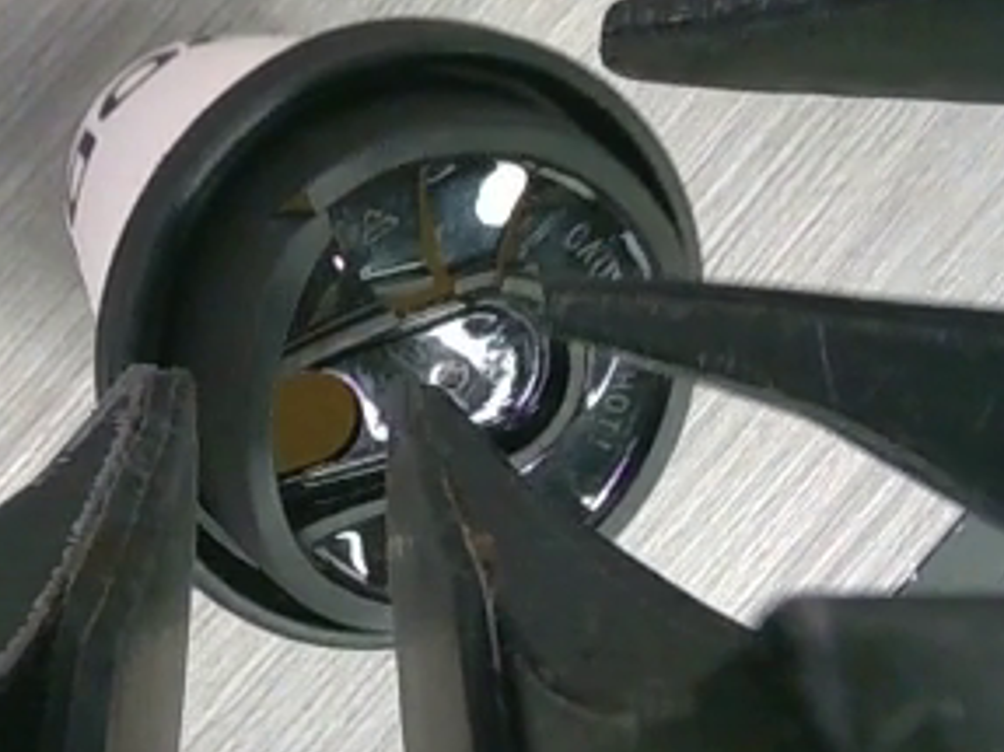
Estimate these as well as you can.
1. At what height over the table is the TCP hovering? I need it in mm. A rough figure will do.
139 mm
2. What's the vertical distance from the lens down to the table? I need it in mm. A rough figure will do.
272 mm
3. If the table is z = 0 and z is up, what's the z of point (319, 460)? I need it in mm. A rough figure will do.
120 mm
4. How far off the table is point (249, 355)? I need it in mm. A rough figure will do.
126 mm
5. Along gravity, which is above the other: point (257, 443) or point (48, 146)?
point (257, 443)
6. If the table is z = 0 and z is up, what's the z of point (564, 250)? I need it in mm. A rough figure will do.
123 mm
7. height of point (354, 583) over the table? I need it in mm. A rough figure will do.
122 mm
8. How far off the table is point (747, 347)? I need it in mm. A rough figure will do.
178 mm
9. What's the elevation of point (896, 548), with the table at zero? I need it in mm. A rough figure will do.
0 mm
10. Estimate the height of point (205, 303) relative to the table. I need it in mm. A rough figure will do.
117 mm
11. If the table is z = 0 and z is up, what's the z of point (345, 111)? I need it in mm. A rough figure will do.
114 mm
